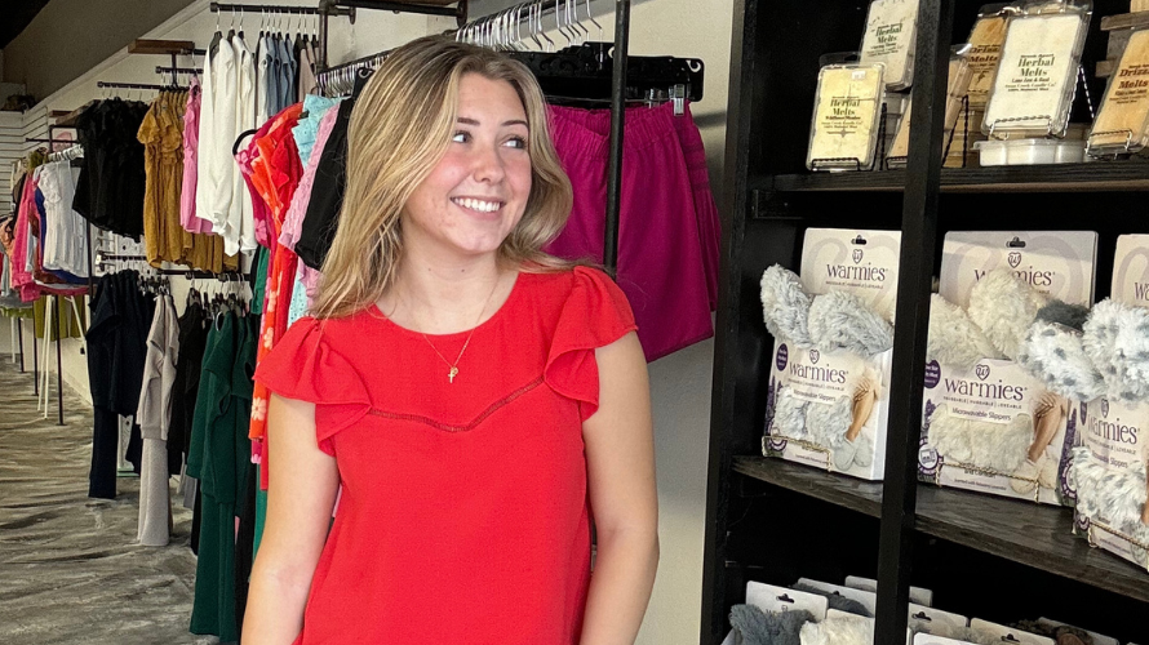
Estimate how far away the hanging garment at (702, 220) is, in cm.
268.7
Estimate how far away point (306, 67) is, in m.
4.91
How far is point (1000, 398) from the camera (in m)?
1.73
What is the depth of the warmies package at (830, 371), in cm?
190.0
